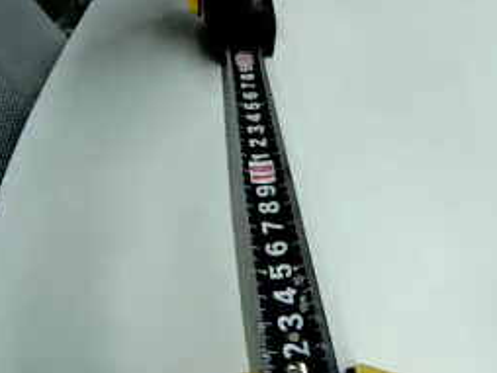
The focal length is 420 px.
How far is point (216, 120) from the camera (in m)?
0.23
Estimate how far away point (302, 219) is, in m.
0.18
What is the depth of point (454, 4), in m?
0.33
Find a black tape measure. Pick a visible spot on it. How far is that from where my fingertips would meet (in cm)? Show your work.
Where the fingertips would meet: at (319, 352), depth ≈ 12.5 cm
Black tape measure: at (300, 368), depth ≈ 11.8 cm
Forward = object depth - fingertip depth = 11.8 - 12.5 = -0.7 cm
Right of the fingertips ≈ -0.6 cm
Down from the fingertips ≈ 0.2 cm
Total distance = sqrt(forward^2 + right^2 + down^2) = sqrt((-0.7)^2 + (-0.6)^2 + 0.2^2) = 0.9 cm
